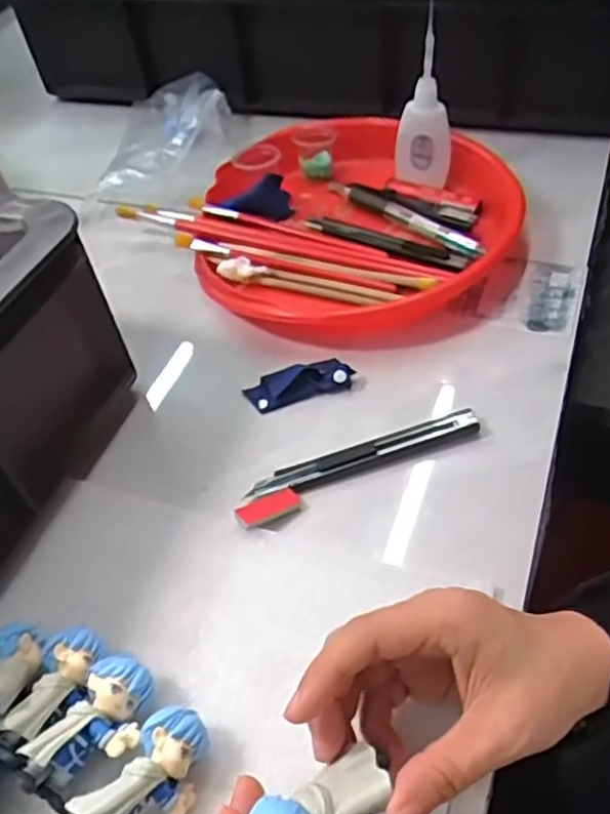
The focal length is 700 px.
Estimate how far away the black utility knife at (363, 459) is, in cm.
40.1
